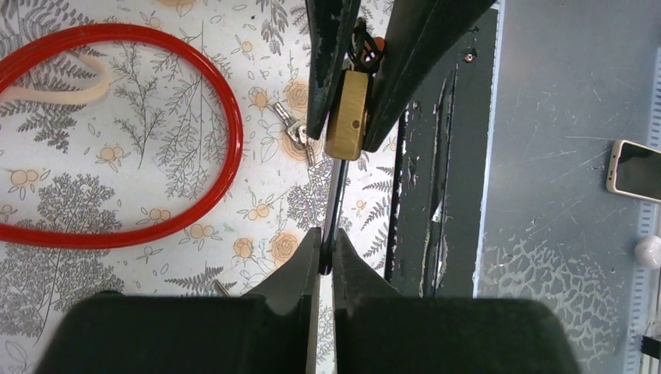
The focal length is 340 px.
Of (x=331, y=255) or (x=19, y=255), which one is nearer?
(x=331, y=255)

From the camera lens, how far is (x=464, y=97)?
39.5 centimetres

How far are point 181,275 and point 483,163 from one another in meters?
0.357

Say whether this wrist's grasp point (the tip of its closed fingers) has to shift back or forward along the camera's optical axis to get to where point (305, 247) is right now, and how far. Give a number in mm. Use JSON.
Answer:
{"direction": "back", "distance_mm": 32}

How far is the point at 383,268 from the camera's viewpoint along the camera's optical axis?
0.370 metres

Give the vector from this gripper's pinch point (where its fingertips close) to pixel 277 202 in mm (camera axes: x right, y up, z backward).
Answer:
(-51, 8, -173)

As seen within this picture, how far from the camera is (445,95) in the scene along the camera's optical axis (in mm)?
386

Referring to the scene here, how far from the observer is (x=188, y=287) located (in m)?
0.297

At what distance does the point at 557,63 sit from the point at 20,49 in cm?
57.6

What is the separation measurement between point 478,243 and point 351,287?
378 mm

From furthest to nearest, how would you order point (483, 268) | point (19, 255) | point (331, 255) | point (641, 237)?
point (641, 237) → point (483, 268) → point (19, 255) → point (331, 255)

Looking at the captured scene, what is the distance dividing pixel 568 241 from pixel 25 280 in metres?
0.618

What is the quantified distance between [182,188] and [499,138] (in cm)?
37.0

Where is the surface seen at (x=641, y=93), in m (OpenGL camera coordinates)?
(0.489, 0.153, -0.525)

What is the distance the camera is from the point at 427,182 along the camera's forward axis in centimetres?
38.4

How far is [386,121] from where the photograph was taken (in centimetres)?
10.1

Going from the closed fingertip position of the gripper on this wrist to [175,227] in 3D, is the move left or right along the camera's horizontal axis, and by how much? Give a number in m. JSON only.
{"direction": "left", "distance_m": 0.130}

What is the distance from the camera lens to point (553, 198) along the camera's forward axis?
0.462 meters

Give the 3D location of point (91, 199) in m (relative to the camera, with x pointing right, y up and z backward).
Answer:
(-0.193, -0.007, -0.266)

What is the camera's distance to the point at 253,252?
1.039 ft

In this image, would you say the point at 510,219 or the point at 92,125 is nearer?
the point at 92,125

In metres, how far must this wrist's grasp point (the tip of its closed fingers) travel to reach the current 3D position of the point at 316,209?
0.189

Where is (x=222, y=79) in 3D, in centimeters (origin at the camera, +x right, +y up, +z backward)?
(-9.5, 9.6, -29.0)

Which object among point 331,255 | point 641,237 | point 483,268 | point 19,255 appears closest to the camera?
point 331,255

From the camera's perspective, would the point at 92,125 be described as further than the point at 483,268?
No

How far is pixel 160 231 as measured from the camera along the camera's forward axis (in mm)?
278

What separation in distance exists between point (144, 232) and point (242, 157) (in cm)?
10.3
